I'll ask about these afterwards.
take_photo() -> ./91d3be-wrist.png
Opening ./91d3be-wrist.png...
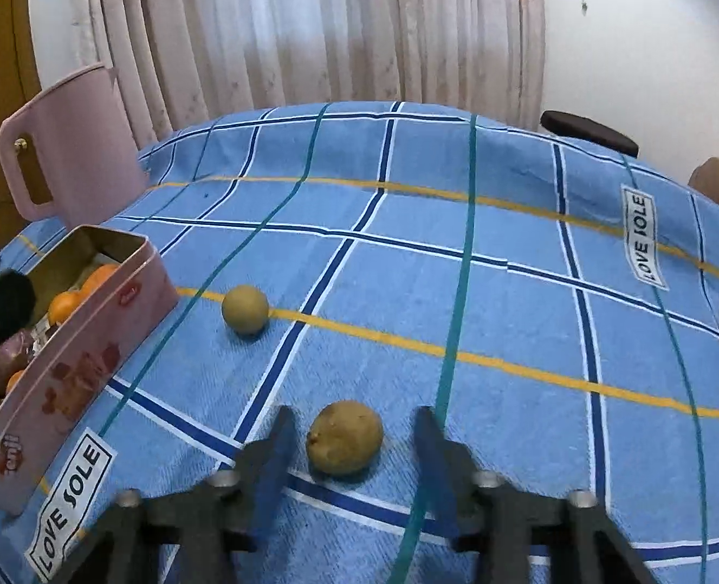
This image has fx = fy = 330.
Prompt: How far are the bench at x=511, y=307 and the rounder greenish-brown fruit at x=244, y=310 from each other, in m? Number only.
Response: 0.142

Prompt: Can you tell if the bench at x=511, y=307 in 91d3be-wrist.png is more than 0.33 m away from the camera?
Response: No.

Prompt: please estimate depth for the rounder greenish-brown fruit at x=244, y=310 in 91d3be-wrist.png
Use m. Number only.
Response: 0.161

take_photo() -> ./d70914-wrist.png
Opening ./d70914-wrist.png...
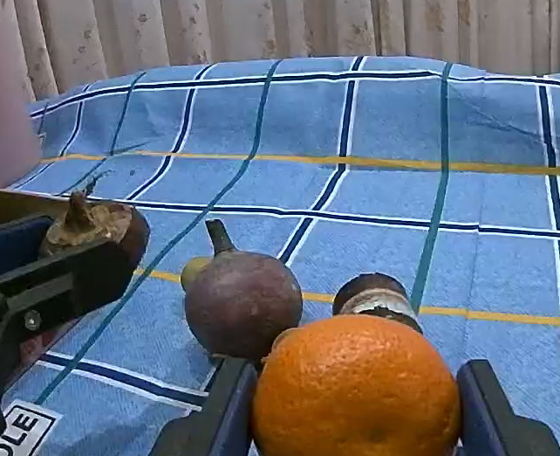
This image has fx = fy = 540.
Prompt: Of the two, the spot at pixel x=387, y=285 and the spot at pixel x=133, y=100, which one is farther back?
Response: spot at pixel x=133, y=100

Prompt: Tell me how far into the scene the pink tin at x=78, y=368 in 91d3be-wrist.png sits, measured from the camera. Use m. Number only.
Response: 0.131

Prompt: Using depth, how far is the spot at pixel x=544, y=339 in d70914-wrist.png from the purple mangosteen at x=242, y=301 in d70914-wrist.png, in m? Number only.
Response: 0.132

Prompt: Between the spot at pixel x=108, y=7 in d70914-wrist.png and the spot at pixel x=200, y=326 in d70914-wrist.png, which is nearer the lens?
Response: spot at pixel x=200, y=326 in d70914-wrist.png

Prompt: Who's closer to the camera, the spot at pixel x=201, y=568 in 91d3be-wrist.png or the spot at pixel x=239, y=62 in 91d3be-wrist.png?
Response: spot at pixel x=201, y=568 in 91d3be-wrist.png

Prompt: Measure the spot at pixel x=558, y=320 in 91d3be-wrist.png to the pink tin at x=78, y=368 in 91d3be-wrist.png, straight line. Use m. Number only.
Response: 0.268

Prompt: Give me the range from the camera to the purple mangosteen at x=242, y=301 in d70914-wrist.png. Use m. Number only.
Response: 0.215

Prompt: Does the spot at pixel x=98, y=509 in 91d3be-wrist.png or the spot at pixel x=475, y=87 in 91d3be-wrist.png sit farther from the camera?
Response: spot at pixel x=475, y=87 in 91d3be-wrist.png

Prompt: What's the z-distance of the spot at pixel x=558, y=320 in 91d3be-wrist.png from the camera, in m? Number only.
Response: 0.160

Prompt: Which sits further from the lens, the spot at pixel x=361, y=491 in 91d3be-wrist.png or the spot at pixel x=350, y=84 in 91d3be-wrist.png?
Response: spot at pixel x=350, y=84 in 91d3be-wrist.png

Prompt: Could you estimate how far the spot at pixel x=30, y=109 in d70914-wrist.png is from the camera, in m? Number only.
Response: 0.613

